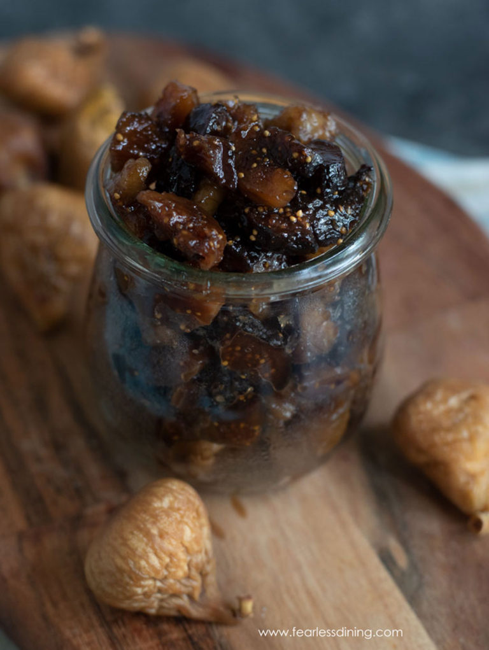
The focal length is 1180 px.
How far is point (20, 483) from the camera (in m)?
0.32
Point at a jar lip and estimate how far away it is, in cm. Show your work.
Pixel: (262, 280)
Edge pixels: (100, 239), (389, 210)
Size in the image = √((389 − 100)² + (239 − 210)²) = 290 px
Real size ≈ 6.6 cm
Distance from the camera = focal length × real size / size in the image = 1180 × 6.6 / 290 = 26.9 cm
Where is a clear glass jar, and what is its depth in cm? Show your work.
Pixel: (236, 344)
Edge pixels: (102, 409), (375, 279)
Size in the image = √((375 − 102)² + (409 − 279)²) = 302 px
Real size ≈ 7.1 cm
Distance from the camera = focal length × real size / size in the image = 1180 × 7.1 / 302 = 27.7 cm
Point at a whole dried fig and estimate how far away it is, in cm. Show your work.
Pixel: (157, 556)
Edge pixels: (134, 496), (182, 615)
Size in the image = √((182 − 134)² + (615 − 496)²) = 128 px
Real size ≈ 3.0 cm
Distance from the camera = focal length × real size / size in the image = 1180 × 3.0 / 128 = 27.7 cm
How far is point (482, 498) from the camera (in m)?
0.30
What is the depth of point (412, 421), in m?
0.31
